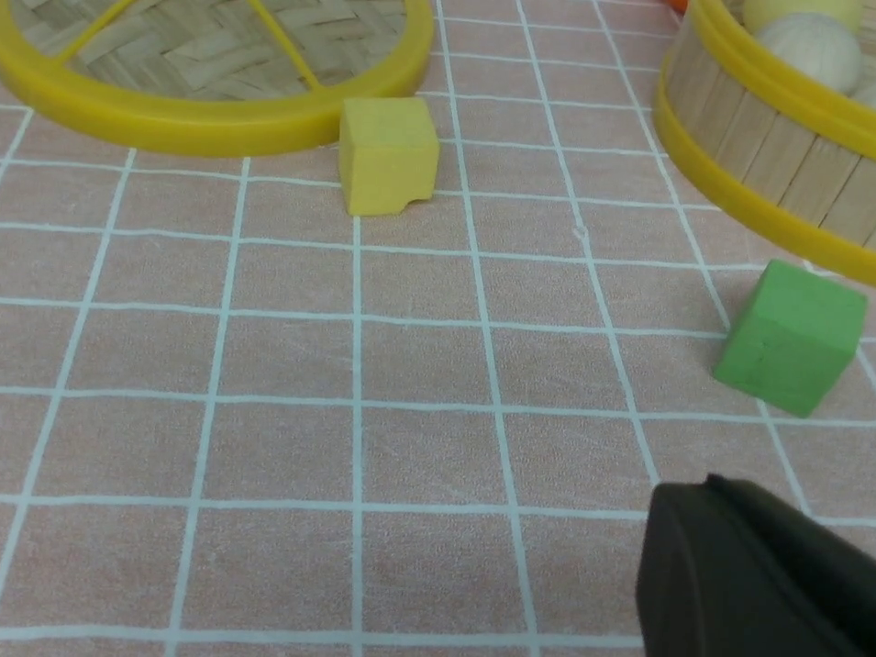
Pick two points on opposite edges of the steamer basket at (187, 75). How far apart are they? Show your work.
Actual span: about 19.1 cm
Edge pixels: (0, 76), (423, 76)
Apparent span = 423 - 0 = 423 px
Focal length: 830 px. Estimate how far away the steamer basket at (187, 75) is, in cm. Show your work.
Distance = focal length * actual span / apparent span = 830 * 19.1 / 423 = 37.5 cm
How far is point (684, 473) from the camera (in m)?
0.272
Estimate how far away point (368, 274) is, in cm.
32.0
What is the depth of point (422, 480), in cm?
25.9
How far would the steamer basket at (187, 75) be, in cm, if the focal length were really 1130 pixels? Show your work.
Distance = focal length * actual span / apparent span = 1130 * 19.1 / 423 = 51.0 cm
